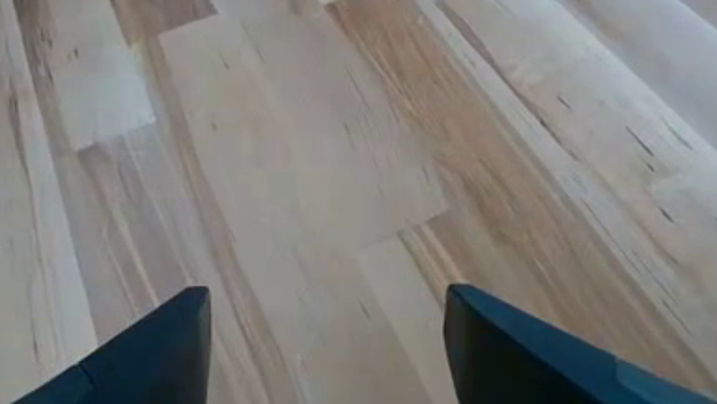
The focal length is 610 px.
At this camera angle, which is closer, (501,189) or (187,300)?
(187,300)

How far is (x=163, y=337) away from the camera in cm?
7.9

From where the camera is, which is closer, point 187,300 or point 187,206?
point 187,300

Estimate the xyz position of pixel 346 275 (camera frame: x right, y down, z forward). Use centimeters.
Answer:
(-0.5, 2.4, 20.2)

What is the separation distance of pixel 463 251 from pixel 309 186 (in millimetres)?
58

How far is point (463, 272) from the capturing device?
0.670ft

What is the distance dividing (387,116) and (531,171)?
5.6cm

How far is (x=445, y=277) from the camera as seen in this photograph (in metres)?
0.203

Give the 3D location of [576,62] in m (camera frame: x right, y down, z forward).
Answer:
(0.085, -0.055, 0.253)

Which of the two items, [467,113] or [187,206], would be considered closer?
[187,206]

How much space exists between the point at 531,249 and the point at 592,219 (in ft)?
0.081

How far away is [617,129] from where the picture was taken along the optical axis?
0.775 ft

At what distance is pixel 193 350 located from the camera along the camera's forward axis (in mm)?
85

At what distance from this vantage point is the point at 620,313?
0.199 metres

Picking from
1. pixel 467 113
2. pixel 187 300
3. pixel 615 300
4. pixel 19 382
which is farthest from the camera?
pixel 467 113

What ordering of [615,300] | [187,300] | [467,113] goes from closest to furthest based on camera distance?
1. [187,300]
2. [615,300]
3. [467,113]

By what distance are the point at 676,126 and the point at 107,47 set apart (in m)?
0.230

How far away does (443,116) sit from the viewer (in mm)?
238

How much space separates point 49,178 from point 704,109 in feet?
0.812

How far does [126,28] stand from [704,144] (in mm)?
236

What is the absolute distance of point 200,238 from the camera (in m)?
0.207

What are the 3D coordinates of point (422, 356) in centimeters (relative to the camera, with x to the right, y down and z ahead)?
(1.9, 4.7, 18.9)

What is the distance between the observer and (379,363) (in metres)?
0.187
